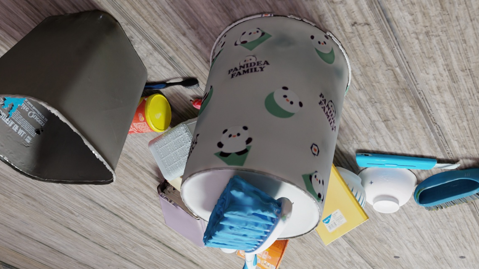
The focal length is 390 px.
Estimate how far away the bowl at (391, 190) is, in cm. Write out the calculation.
Opposite edges: (361, 181), (417, 181)
Physical size ≈ 11.3 cm
Size in the image = 417 − 361 = 56 px
Distance from the camera = focal length × physical size / size in the image = 390 × 11.3 / 56 = 78.7 cm
